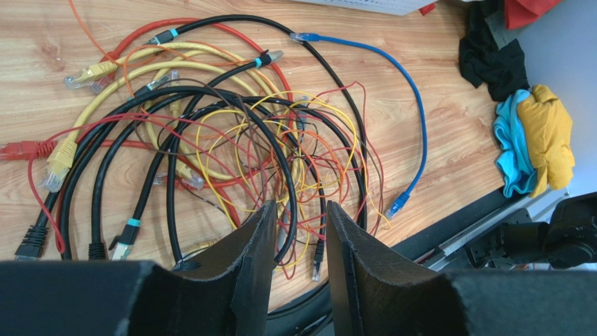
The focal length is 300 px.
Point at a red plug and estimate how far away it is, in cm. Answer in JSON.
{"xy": [15, 150], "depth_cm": 22.4}
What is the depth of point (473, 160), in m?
0.528
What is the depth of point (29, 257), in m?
0.215
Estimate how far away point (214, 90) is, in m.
0.276
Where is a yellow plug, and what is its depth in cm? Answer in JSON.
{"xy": [61, 157], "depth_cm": 22.9}
